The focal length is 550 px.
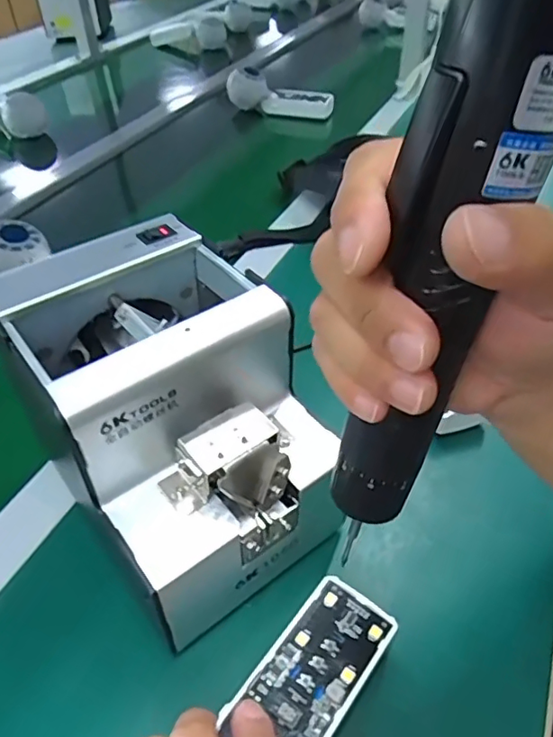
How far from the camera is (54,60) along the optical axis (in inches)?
44.91

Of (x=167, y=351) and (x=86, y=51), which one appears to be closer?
(x=167, y=351)

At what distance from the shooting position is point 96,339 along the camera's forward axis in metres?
0.337

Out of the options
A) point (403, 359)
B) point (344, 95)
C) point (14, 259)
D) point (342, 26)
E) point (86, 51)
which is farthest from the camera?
point (344, 95)

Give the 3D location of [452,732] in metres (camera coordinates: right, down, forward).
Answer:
(0.085, 0.176, 0.268)

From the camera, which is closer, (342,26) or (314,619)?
(314,619)

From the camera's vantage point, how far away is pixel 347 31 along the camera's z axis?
1.213 metres

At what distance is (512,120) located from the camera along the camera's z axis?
0.136 metres

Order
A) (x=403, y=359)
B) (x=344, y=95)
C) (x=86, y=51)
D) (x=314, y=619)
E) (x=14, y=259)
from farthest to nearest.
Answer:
1. (x=344, y=95)
2. (x=86, y=51)
3. (x=14, y=259)
4. (x=314, y=619)
5. (x=403, y=359)

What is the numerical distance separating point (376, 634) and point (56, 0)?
1265 mm

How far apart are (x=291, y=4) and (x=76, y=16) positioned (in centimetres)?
52.6

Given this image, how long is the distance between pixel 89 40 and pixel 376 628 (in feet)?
3.845

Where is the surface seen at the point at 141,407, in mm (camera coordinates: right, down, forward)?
(-62, 18, 253)

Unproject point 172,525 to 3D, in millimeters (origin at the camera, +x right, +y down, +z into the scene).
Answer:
(-50, 76, 266)

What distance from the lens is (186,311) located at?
1.156 feet

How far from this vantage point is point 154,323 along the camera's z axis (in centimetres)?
31.8

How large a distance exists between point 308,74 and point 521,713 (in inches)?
56.52

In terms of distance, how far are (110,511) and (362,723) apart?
16.2 centimetres

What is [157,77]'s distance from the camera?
1184 millimetres

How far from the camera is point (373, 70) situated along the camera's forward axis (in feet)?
4.269

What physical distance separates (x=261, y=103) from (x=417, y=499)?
0.701 meters

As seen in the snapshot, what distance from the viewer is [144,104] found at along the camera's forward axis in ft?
4.122

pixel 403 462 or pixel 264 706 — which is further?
pixel 264 706
